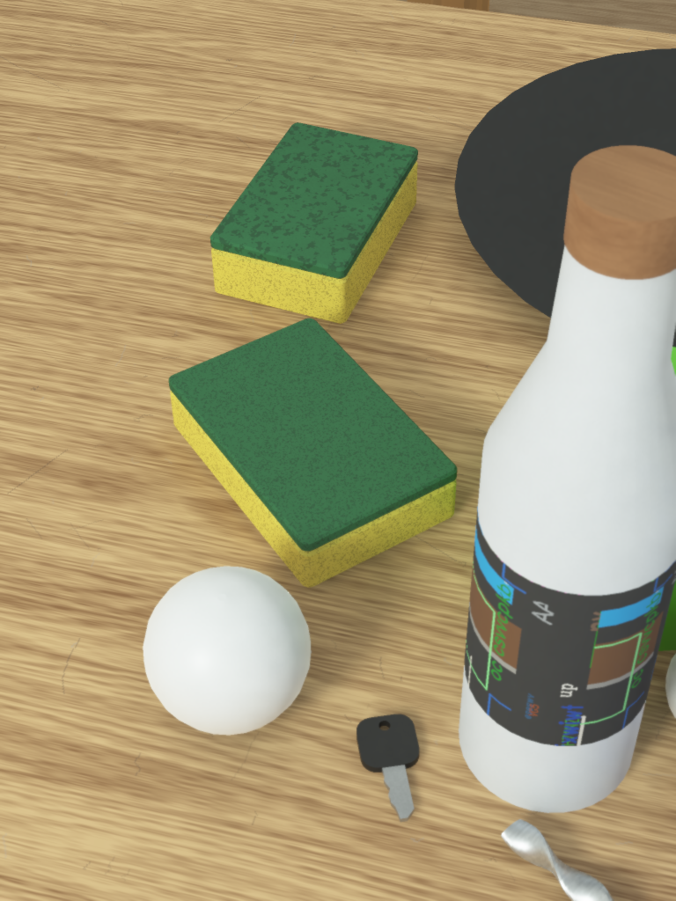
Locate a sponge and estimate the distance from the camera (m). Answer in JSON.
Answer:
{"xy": [312, 450], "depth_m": 0.567}

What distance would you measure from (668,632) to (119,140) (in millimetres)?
402

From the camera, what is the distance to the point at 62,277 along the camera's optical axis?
686 mm

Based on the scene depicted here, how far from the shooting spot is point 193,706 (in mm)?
479

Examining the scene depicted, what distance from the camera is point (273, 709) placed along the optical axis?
48.6 cm

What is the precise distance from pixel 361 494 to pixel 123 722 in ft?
0.395

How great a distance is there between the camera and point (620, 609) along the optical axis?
16.20 inches

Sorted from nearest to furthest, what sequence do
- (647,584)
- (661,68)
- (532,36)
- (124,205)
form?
(647,584), (124,205), (661,68), (532,36)

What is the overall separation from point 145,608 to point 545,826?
6.59 inches

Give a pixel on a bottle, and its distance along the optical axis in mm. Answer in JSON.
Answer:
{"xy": [580, 506], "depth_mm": 385}

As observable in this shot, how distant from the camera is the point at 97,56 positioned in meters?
0.821

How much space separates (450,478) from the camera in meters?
0.559

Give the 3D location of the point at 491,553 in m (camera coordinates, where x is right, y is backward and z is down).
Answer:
(0.044, -0.418, 0.029)

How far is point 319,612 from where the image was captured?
547mm

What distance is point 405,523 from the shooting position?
0.561m

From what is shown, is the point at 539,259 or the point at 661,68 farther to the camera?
the point at 661,68

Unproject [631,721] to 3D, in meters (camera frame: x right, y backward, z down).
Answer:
(0.093, -0.464, 0.085)

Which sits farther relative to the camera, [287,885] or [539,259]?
[539,259]

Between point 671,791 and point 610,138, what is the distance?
0.377m
